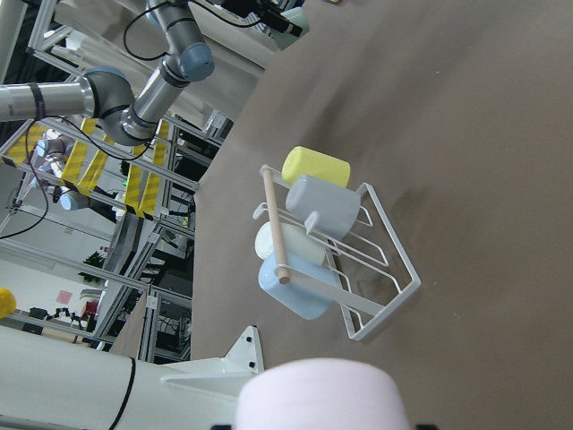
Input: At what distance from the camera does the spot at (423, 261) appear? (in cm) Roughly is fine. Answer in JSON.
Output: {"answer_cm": 54}
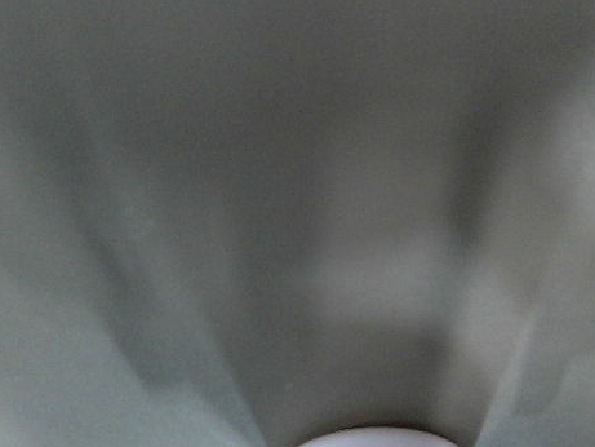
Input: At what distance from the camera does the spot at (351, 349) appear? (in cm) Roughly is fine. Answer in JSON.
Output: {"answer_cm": 13}
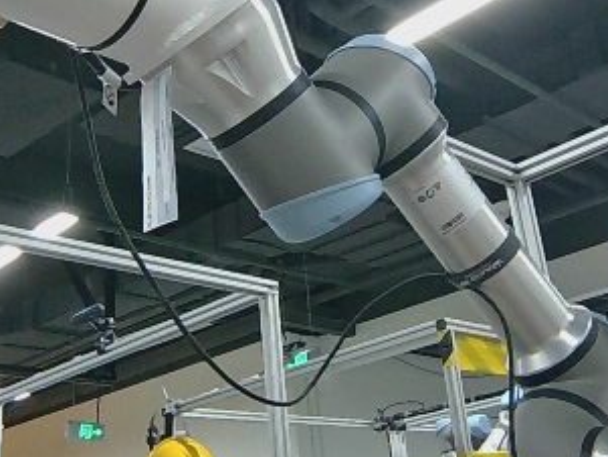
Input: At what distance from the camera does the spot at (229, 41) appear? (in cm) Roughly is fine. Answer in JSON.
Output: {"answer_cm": 81}
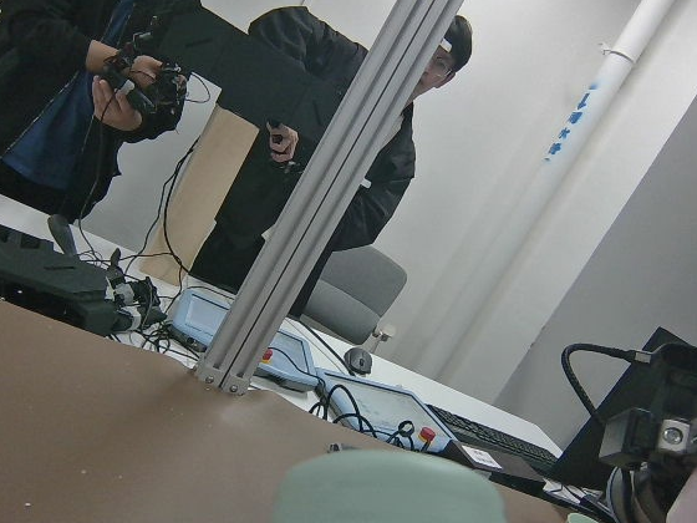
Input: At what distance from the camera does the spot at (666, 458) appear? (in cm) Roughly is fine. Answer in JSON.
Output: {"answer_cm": 36}
